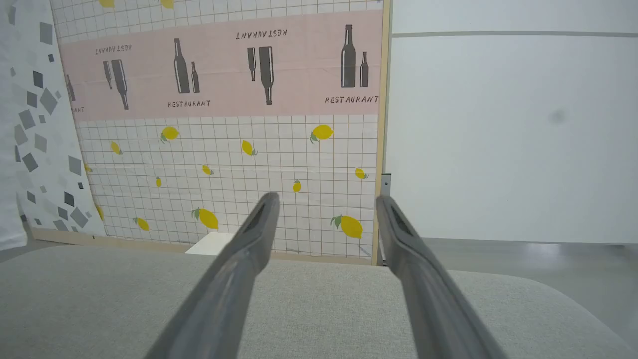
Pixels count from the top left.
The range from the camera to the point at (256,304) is 341 mm.
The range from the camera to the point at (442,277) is 68 mm.
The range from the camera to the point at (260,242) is 84 mm.
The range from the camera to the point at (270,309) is 329 mm.
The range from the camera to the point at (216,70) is 851 mm.
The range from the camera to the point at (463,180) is 985 mm.
